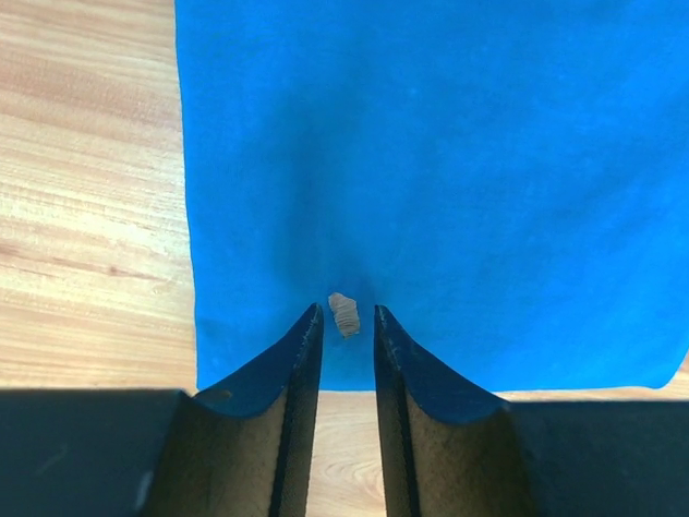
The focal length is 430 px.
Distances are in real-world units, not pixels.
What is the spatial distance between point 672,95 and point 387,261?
104mm

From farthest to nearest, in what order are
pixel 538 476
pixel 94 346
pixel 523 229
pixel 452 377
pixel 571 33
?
pixel 94 346
pixel 523 229
pixel 571 33
pixel 452 377
pixel 538 476

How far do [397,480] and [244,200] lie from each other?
93 millimetres

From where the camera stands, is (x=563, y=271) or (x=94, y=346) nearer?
(x=563, y=271)

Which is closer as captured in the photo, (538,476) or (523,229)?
(538,476)

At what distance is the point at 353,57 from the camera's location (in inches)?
4.79

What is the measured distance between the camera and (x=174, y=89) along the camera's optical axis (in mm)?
137

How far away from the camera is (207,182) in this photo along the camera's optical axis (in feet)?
0.439

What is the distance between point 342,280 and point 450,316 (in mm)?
41

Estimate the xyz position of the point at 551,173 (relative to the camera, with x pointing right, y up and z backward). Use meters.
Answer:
(0.068, 0.028, -0.138)

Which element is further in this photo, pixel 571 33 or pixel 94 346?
pixel 94 346

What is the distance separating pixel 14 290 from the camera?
0.159 metres

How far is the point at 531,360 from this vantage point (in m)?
0.162

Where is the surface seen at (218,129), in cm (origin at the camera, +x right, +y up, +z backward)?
(-3.8, 3.9, -12.7)

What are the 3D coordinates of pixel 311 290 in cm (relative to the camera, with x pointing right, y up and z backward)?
(-1.2, -1.1, -15.2)

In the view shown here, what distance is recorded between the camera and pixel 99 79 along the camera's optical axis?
0.134 m

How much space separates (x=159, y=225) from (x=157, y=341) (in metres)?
0.050

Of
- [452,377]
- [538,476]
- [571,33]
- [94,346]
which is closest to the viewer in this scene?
[538,476]

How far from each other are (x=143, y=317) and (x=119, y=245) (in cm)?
3.0

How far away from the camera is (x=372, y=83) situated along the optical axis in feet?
0.408

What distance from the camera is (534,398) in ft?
0.565

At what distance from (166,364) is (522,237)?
0.485 ft

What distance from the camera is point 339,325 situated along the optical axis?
0.153 metres
